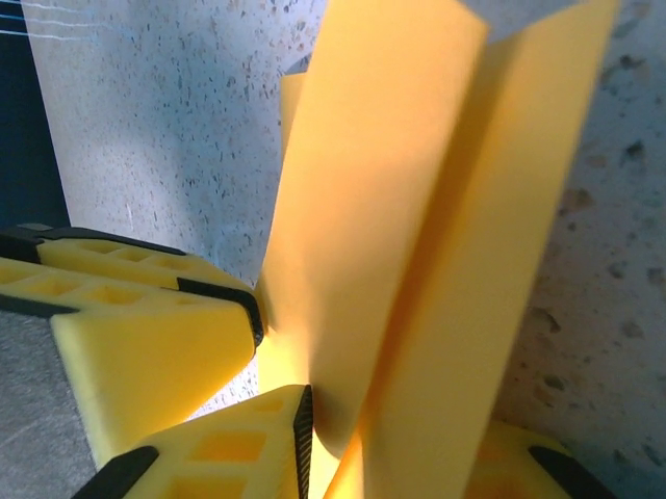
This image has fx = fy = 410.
deeper of point (x=139, y=62) and point (x=162, y=344) - Point (x=139, y=62).
spatial distance point (x=141, y=416) to point (x=552, y=94) - 8.9 cm.
depth at point (x=552, y=94) - 5.2 cm.
3D dist point (x=139, y=62) to point (x=114, y=213) - 14.7 cm.
